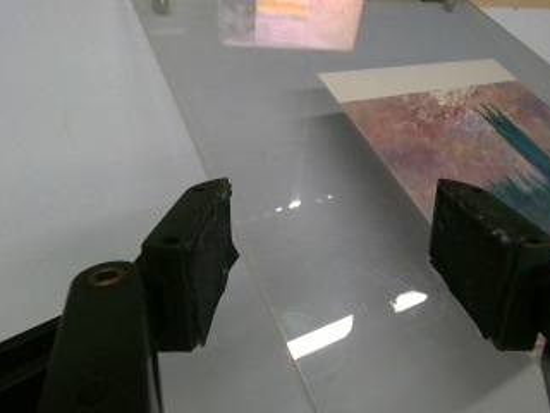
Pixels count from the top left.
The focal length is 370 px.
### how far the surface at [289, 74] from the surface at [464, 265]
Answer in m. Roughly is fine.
0.16m.

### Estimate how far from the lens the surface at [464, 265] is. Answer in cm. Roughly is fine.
8cm.

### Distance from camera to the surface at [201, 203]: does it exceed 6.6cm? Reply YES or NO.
YES.

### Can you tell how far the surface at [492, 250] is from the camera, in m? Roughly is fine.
0.07m.

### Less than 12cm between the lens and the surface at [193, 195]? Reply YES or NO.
YES.

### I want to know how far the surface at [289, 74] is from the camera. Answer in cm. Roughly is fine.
21cm.

